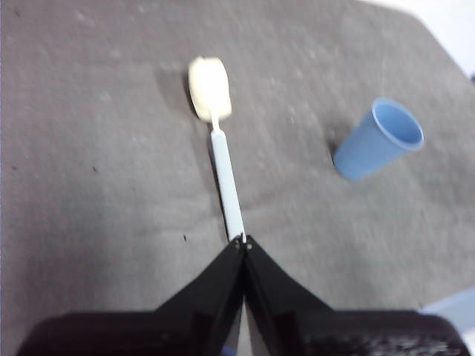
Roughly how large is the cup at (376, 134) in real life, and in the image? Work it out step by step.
True span ≈ 12.1 cm
Endpoints: (333, 157), (412, 116)
Span in pixels = √((412 - 333)² + (157 - 116)²) = 89 px
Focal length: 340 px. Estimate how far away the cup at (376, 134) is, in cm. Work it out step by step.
Distance = focal length × true span / span in pixels = 340 × 12.1 / 89 = 46.2 cm
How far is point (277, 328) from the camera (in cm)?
6.9
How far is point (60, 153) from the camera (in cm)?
36.0
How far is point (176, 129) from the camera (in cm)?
44.1
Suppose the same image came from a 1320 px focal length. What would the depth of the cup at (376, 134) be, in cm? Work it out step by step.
Distance = focal length × true span / span in pixels = 1320 × 12.1 / 89 = 179.5 cm
